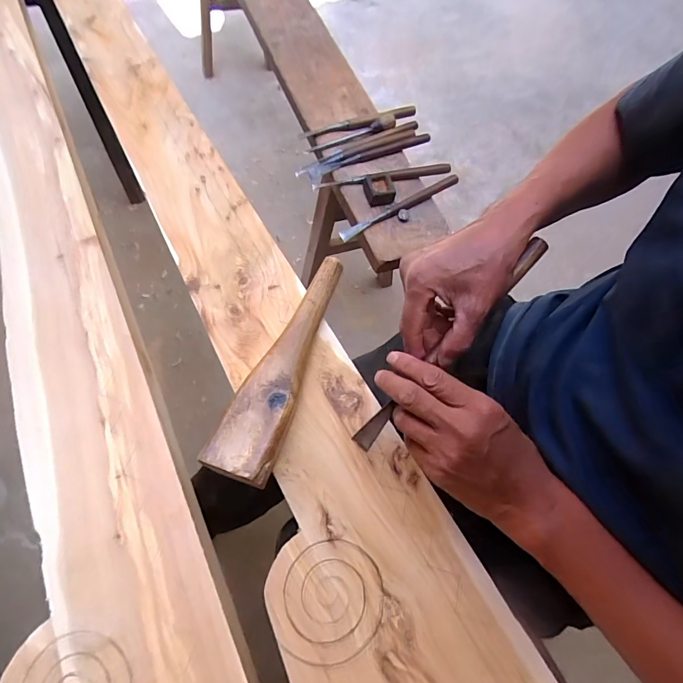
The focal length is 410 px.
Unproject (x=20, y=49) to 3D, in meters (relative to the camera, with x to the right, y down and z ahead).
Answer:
(-0.517, -0.471, 0.658)

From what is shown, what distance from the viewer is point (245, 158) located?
4.417ft

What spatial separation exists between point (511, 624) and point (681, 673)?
0.126m

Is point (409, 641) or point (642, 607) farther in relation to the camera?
point (409, 641)

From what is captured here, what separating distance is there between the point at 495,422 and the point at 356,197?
0.535m

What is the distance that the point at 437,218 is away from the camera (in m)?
0.729

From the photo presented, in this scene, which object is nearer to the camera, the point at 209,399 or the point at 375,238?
the point at 375,238

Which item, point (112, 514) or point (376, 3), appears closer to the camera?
point (112, 514)

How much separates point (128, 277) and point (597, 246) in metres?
1.503

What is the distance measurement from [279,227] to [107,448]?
99.9 cm

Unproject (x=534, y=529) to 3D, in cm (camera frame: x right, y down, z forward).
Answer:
(14.9, 14.5, 31.6)

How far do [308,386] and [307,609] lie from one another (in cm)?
21.0

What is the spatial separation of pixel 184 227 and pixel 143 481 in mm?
320

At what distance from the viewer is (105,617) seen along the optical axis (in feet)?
1.152

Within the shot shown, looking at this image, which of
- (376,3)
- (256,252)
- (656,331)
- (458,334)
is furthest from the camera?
(376,3)

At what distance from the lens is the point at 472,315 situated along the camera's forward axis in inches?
13.55

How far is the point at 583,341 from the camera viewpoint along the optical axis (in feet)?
1.145

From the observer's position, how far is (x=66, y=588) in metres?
0.355

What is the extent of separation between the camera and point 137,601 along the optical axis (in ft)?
1.177

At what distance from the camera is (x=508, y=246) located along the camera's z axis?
0.340 meters

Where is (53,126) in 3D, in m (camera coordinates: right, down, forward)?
(-0.416, -0.311, 0.590)

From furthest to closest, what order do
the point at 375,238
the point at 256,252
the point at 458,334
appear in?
the point at 375,238 → the point at 256,252 → the point at 458,334

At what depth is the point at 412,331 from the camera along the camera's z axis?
363 millimetres
